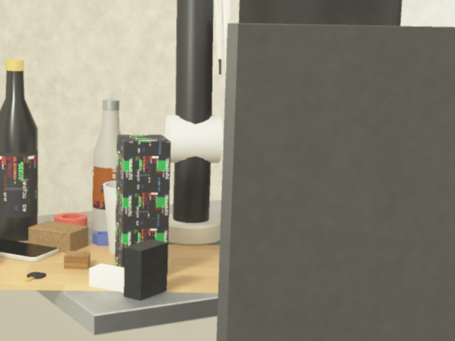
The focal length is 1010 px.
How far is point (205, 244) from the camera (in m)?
1.71
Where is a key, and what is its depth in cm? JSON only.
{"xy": [35, 276], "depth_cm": 148.2}
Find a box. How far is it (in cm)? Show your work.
Location: (59, 236)
Edge pixels: (28, 232), (87, 241)
Span in pixels = sqrt((87 - 28)**2 + (241 - 232)**2) = 60 px
True span ~ 9.7 cm
Depth = focal length * true span / span in pixels = 1010 * 9.7 / 60 = 163.3 cm
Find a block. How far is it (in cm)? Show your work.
Location: (77, 260)
Edge pixels: (64, 259), (89, 260)
Span in pixels = sqrt((89 - 64)**2 + (260 - 259)**2) = 25 px
True span ~ 3.9 cm
Depth = focal length * true span / span in pixels = 1010 * 3.9 / 25 = 157.6 cm
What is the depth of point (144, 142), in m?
1.47
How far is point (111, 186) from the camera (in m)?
1.65
